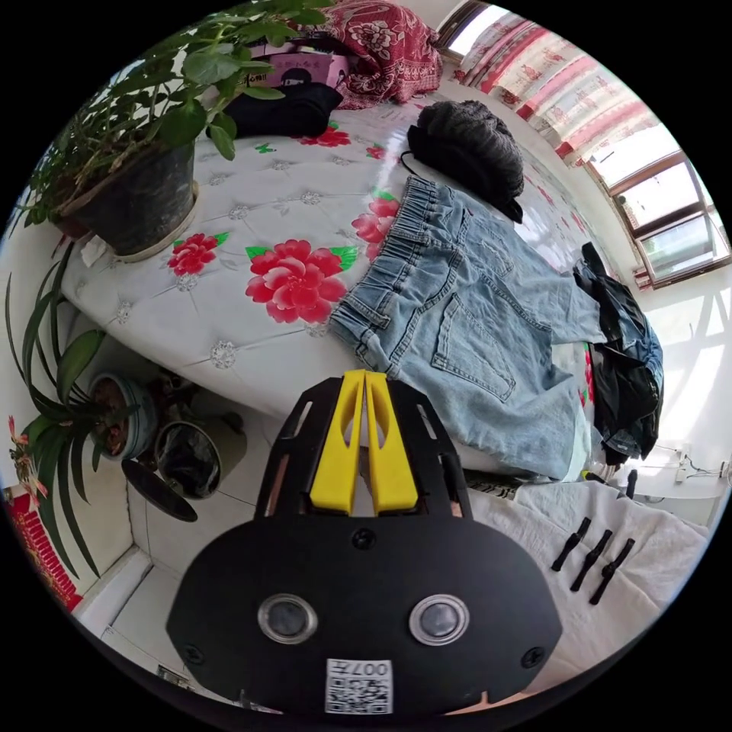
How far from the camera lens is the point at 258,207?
231 millimetres

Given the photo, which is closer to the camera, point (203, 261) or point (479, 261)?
point (203, 261)

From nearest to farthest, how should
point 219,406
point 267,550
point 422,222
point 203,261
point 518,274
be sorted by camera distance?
point 267,550
point 203,261
point 422,222
point 518,274
point 219,406

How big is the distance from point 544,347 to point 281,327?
0.476 m

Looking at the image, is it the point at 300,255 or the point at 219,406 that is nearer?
the point at 300,255

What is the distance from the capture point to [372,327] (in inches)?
9.25

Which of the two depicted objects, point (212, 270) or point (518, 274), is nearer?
point (212, 270)

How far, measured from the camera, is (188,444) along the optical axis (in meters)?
0.607

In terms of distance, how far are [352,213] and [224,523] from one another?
1280mm

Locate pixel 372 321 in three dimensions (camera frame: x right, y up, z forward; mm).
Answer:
(4, 55, 235)

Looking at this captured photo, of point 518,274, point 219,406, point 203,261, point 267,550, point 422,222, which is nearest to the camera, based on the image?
point 267,550

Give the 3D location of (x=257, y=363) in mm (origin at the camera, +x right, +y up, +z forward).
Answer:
(-119, 8, 210)

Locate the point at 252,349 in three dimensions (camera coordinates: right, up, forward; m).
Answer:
(-0.125, 0.022, 0.209)

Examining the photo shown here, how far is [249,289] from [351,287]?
122 millimetres

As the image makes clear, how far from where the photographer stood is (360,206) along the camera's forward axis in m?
0.274

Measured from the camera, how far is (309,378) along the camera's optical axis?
22.4 cm

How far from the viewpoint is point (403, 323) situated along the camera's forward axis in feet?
0.802

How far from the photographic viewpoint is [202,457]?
0.610 meters

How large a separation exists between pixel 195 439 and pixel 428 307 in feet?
2.851

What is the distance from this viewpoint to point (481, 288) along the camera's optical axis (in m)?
0.311

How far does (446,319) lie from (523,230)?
48.6cm

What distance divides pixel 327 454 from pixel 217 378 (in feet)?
0.651

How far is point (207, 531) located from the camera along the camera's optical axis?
68.7 centimetres
